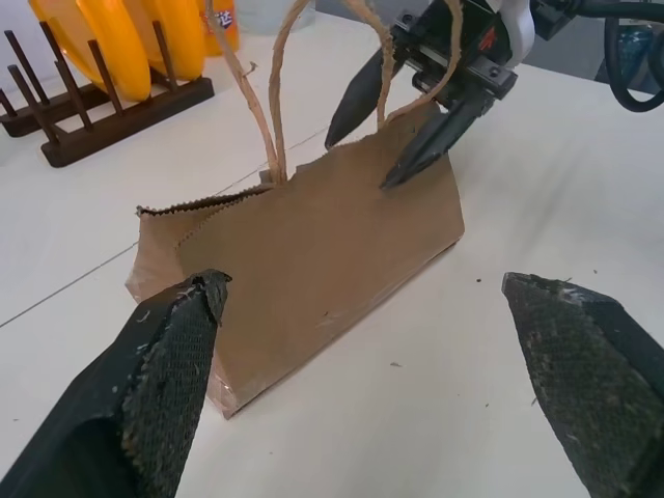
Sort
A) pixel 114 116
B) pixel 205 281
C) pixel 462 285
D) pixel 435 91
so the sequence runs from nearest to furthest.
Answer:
pixel 205 281
pixel 435 91
pixel 462 285
pixel 114 116

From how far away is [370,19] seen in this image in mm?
203

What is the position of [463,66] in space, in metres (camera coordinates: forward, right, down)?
(0.216, 0.070, -0.097)

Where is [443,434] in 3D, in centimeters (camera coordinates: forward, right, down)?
(21.4, 5.9, 9.8)

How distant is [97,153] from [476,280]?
39.6 centimetres

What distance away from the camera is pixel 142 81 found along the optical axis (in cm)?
42.5

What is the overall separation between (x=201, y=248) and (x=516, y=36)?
193mm

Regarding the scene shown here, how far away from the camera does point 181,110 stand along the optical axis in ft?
1.562

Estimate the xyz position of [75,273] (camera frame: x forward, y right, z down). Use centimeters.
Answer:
(30.8, -19.5, 1.8)

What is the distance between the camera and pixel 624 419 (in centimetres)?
6.2

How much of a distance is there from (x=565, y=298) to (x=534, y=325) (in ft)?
0.041

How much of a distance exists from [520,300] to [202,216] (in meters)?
0.128

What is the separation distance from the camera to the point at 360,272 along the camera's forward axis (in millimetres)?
249

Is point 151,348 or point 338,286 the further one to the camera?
point 338,286

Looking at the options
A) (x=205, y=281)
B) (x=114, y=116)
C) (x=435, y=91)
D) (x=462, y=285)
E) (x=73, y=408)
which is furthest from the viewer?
(x=114, y=116)

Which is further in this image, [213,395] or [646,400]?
[213,395]

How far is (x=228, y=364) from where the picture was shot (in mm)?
206

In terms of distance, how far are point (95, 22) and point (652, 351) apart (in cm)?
47.5

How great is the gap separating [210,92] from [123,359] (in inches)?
19.48

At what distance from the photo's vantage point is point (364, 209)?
234 mm

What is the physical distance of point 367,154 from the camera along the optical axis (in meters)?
0.224

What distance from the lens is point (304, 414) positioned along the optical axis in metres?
0.225

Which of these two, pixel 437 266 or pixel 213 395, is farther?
pixel 437 266
